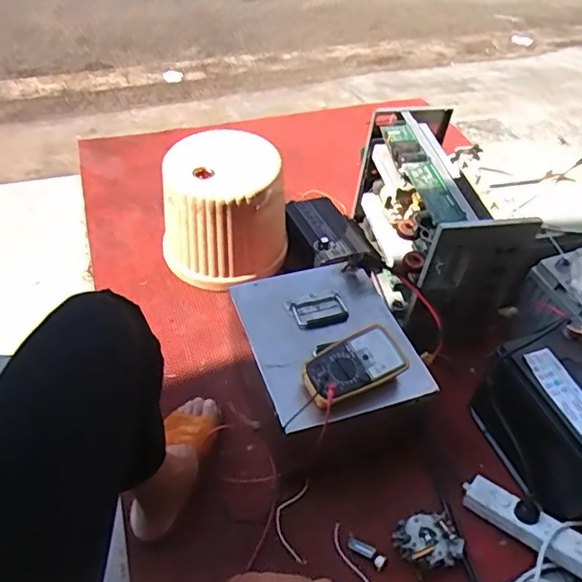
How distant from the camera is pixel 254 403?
1032 millimetres

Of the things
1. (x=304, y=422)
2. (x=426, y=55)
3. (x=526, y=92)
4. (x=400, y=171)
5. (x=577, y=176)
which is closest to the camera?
(x=304, y=422)

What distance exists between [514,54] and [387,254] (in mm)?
1507

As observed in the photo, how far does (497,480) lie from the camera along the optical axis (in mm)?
990

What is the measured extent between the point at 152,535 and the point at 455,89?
68.20 inches

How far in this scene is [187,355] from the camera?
113.1 centimetres

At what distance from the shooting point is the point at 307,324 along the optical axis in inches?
39.14

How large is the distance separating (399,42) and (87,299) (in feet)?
6.69

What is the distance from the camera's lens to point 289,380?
931 millimetres

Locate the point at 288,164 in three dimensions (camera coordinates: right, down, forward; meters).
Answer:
(-0.009, -0.383, 1.697)

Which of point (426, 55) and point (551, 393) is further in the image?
point (426, 55)

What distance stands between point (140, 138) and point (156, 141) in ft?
0.21

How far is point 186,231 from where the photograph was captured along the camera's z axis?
1.16 metres

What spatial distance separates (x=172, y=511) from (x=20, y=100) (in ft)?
5.23

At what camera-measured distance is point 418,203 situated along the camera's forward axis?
44.67 inches

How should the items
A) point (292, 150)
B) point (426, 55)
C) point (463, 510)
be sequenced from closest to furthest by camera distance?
point (463, 510), point (292, 150), point (426, 55)

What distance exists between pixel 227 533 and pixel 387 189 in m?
0.74

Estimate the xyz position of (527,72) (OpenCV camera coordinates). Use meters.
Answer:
(0.859, -0.798, 2.093)

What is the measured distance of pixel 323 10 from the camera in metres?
2.40

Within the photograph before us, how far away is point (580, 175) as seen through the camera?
1.27 m

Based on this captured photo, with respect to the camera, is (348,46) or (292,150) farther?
(348,46)

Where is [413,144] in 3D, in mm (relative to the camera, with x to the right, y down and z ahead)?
(242, -291, 1128)

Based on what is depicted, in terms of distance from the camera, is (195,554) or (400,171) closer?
(195,554)
